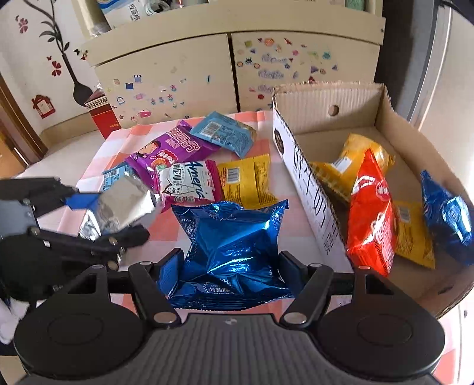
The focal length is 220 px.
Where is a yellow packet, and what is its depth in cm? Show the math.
Location: (244, 178)
Opposite edges: (223, 189), (268, 180)
Size in the image = √((268 − 223)² + (189 − 180)²) = 46 px
Actual size ≈ 5.3 cm
Distance = focal length × actual size / size in the image = 220 × 5.3 / 46 = 25.3 cm
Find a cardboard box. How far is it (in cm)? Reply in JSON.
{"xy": [307, 134], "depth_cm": 29.8}
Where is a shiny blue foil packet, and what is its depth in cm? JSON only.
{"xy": [229, 270], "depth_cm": 11.5}
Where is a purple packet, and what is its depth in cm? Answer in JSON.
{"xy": [177, 146], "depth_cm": 29.1}
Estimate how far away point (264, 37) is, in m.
0.273
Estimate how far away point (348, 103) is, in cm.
26.6
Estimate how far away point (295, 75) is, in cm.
32.5
